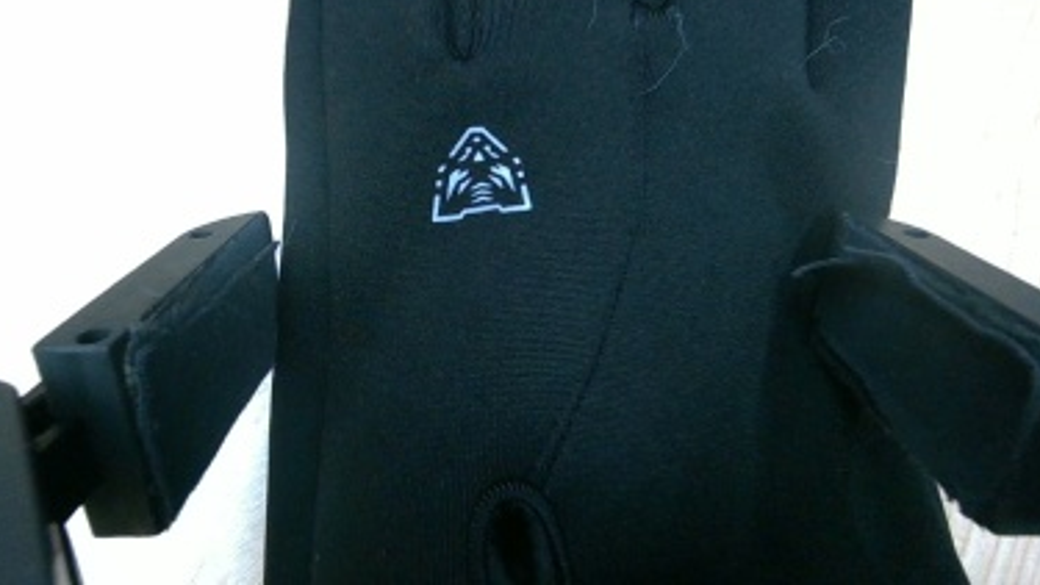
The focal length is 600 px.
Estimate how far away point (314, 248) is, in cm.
9.8
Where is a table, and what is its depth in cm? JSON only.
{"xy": [70, 87], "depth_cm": 11.8}
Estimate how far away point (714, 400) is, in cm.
9.2
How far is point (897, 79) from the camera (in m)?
0.103
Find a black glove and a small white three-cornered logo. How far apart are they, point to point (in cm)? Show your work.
Black glove: pixel (583, 281), depth ≈ 9.2 cm
Small white three-cornered logo: pixel (481, 176), depth ≈ 9.7 cm
Difference in the image plane ≈ 2.3 cm
Depth difference = 9.7 - 9.2 = 0.5 cm
Total distance = √(difference in the image plane² + depth difference²) = √(2.3² + 0.5²) = 2.4 cm
